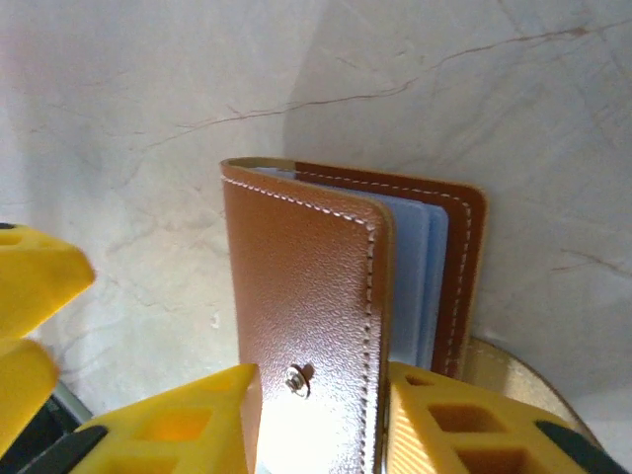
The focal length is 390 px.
Of the two, the card holder at (306,296) and the surface at (331,160), the farther is the surface at (331,160).
Measured from the camera, the surface at (49,120) is 8.8 inches away.
Going straight from the card holder at (306,296) to the surface at (49,120) covers 8.5 inches.
